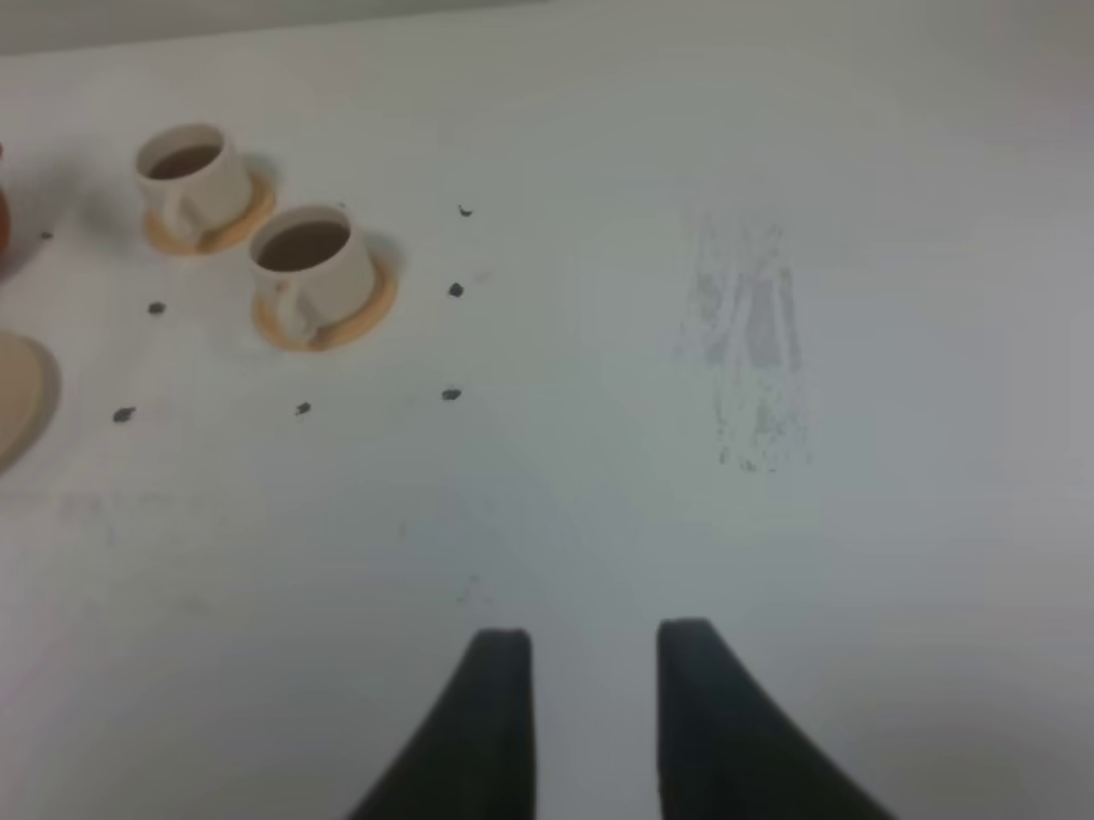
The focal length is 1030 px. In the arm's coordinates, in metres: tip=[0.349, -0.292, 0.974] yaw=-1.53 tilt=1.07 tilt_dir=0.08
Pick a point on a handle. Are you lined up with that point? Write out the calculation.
Handle: at (294, 325)
Spot straight below the gripper: below the picture
Gap right in the picture ≈ -0.141 m
Gap up in the picture ≈ 0.296 m
Picture right, in the arm's axes = (cos(yaw), sin(yaw)) = (cos(-1.53), sin(-1.53)) = (0.041, -0.999)
Picture up, in the arm's axes = (-sin(yaw), cos(yaw)) = (0.999, 0.041)
Move = gap right × picture right + gap up × picture up = -0.141 × (0.041, -0.999) + 0.296 × (0.999, 0.041) = (0.290, 0.153) m
Goal = tip + move = (0.349, -0.292) + (0.290, 0.153) = (0.639, -0.139) m
Length of the move = √(0.290² + 0.153²) = 0.328 m
Lined up (within 0.02 m)? 0.328 ≥ 0.02, so no
